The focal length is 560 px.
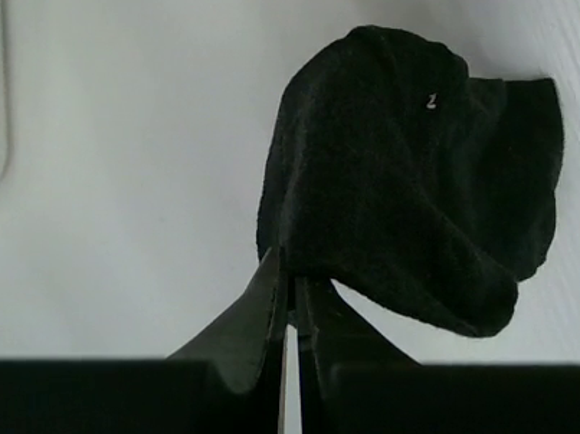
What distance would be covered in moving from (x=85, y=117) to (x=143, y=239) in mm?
84

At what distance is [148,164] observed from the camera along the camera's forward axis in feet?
1.123

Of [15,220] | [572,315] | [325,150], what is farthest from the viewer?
[15,220]

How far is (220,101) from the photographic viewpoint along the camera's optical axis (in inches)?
12.23

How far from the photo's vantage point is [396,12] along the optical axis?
10.31 inches

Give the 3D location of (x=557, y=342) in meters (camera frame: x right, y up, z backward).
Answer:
(0.137, -0.064, -0.286)

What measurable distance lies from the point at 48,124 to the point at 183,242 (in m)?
0.117

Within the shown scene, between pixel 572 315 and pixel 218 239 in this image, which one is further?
pixel 218 239

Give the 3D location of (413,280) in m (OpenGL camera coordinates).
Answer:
(0.034, -0.017, -0.154)

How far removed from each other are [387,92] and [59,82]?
25.1cm

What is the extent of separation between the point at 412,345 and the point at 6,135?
294 millimetres

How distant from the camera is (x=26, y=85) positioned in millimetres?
357

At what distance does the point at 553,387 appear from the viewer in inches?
1.30

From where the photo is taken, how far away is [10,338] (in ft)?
1.450

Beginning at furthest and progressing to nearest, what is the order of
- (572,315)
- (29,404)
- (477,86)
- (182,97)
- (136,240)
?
(136,240)
(182,97)
(572,315)
(477,86)
(29,404)

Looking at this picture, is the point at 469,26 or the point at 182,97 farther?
the point at 182,97

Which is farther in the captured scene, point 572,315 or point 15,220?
point 15,220

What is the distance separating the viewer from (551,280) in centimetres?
27.6

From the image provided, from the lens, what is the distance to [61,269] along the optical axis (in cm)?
39.8

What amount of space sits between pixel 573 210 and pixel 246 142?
0.561 feet

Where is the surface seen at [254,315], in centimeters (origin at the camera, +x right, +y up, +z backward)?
(-0.6, -1.7, -9.8)

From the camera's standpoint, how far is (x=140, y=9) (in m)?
0.311

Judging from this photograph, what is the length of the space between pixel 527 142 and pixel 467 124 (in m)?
0.044
